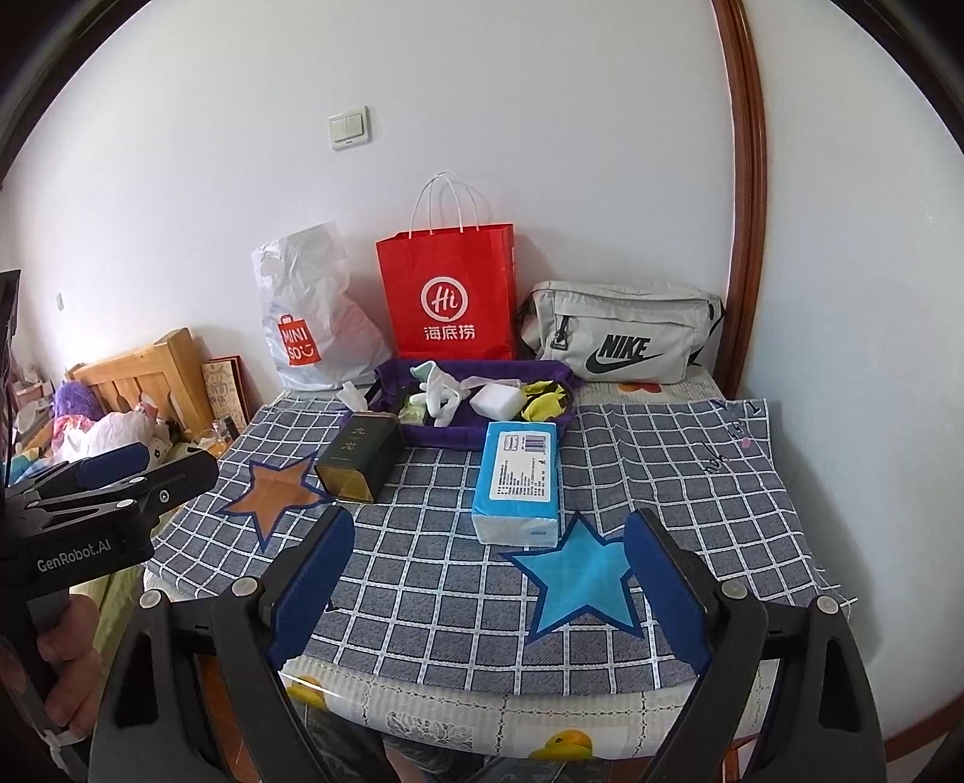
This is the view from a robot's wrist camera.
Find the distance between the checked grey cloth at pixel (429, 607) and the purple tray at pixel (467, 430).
I get 25.4 cm.
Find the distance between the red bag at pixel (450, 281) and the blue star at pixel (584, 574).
I get 51.0 cm.
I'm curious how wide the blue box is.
I'd say 9.1 cm.
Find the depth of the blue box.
The depth is 39.6 cm.
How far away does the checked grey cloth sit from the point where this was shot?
Its depth is about 34.0 cm.
